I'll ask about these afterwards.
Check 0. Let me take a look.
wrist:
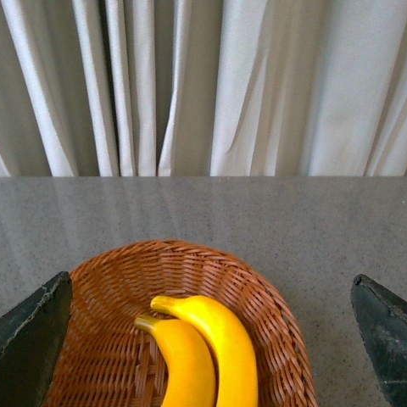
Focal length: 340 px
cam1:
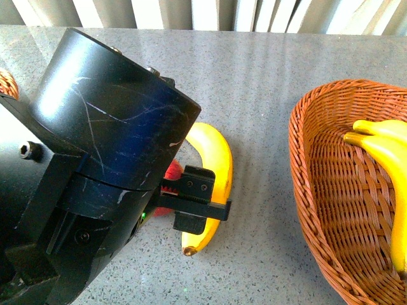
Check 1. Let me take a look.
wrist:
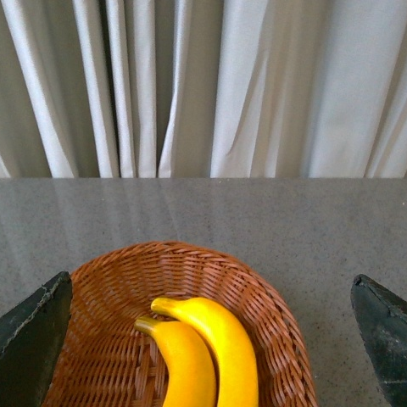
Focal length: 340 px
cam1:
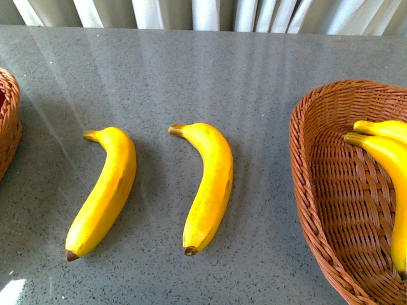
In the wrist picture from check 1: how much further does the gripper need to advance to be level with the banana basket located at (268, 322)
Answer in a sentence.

That'd be 14.2 cm.

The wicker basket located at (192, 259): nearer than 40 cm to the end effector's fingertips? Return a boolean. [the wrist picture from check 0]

true

